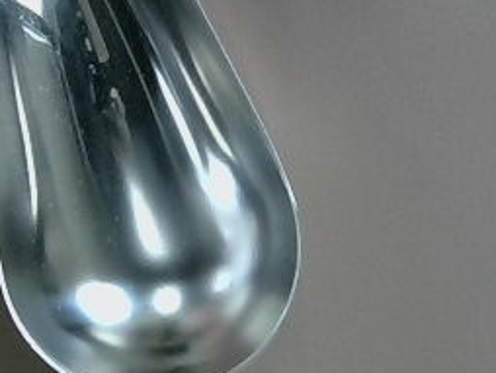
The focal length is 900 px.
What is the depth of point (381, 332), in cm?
34.4
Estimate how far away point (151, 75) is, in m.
0.292
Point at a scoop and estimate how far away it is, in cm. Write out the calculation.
Pixel: (141, 202)
Edges: (15, 320), (298, 275)
Apparent size = √((298 − 15)² + (320 − 275)²) = 287 px
Real size ≈ 9.2 cm
Depth = focal length × real size ÷ apparent size = 900 × 9.2 ÷ 287 = 28.9 cm
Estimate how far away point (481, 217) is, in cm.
33.4
